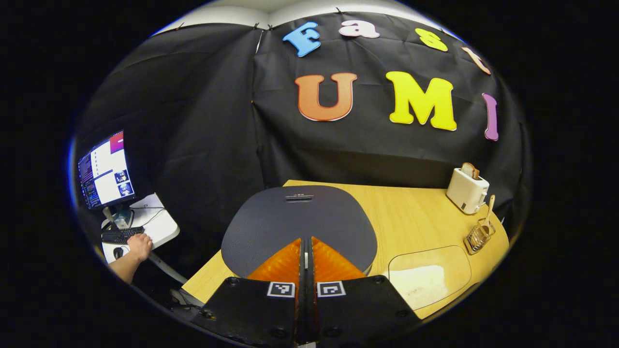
Operator: Find the depth of the spot at <407, 198>. [inches]
Robot: Approximately 20.9 in
Operator: How far does the camera sit from the rice cooker near <299, 227> (inches)?
Robot: Approximately 7.0 in
Operator: Length of the straight line joining the rice cooker near <299, 227> and the spot at <407, 198> (inches)?
Robot: Approximately 21.7 in
Operator: distance from camera to the spot at <283, 208> (inches)?
Robot: Approximately 8.7 in
Operator: distance the spot at <283, 208> and the spot at <424, 227>
[inches]
Robot: Approximately 17.4 in
